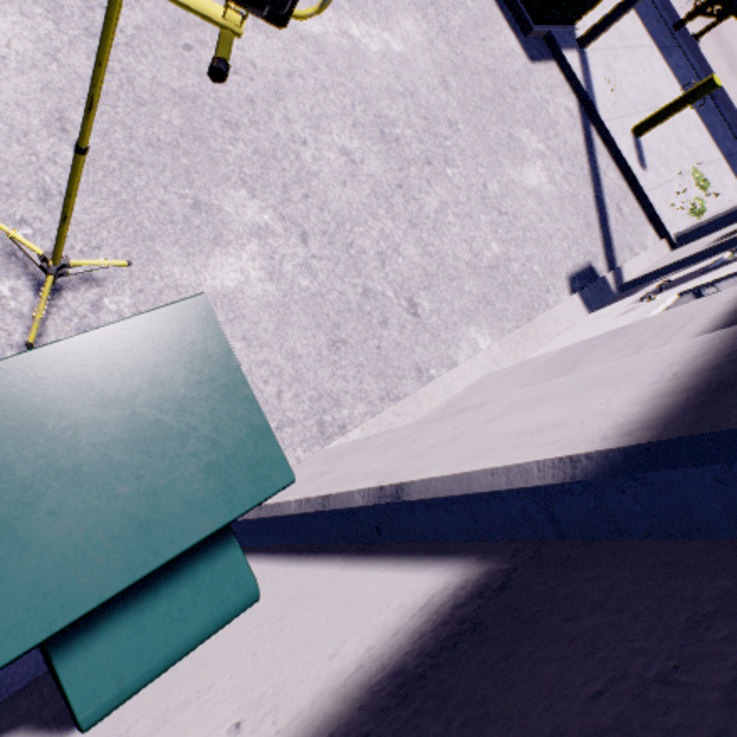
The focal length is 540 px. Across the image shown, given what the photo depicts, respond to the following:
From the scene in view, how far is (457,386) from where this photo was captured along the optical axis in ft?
16.7

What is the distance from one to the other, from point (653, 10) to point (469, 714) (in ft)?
46.8

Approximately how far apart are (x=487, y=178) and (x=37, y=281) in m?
5.10

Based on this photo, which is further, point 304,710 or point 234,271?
point 234,271

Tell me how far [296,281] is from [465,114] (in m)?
3.71

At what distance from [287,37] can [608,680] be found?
5875mm

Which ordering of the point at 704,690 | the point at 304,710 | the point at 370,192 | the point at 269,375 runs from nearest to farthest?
1. the point at 704,690
2. the point at 304,710
3. the point at 269,375
4. the point at 370,192

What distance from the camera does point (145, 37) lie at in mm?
4215

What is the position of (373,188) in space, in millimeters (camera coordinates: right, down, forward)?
(26, -1811, 5300)

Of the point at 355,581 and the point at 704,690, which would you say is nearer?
the point at 704,690

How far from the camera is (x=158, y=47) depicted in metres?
4.27

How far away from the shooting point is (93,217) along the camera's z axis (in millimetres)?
3556

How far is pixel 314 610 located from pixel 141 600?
2.08 feet

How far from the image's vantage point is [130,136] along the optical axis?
389 centimetres

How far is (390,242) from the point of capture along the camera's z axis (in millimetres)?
5220

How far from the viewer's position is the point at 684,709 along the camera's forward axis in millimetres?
899

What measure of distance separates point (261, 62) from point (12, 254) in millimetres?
3072

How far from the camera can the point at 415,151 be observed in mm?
5850

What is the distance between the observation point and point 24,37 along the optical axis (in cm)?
359

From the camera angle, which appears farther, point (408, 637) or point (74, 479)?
point (74, 479)

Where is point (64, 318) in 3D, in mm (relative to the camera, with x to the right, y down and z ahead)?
(-1989, -333, 3277)

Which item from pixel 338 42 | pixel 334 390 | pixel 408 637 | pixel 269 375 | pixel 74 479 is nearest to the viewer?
pixel 408 637

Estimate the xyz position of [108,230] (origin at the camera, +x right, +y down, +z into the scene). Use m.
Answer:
(-1.87, -0.99, 3.60)
